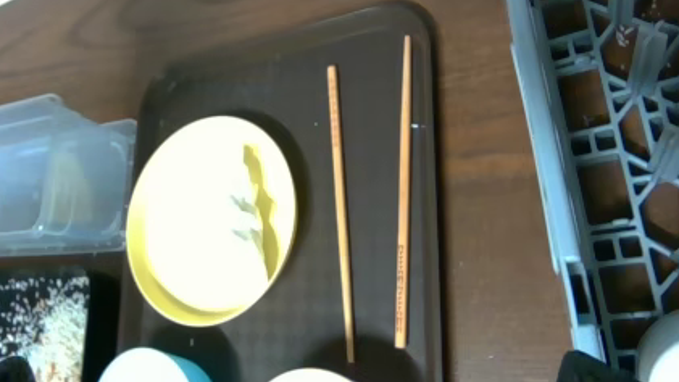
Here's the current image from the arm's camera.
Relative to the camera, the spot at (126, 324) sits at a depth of 482 millimeters.
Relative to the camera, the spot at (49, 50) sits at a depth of 633 millimeters.
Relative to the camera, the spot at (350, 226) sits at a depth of 410 millimeters.
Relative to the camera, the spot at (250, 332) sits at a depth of 426 millimeters.
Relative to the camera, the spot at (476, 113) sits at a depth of 391 millimeters.
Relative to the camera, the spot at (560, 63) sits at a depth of 359 millimeters.
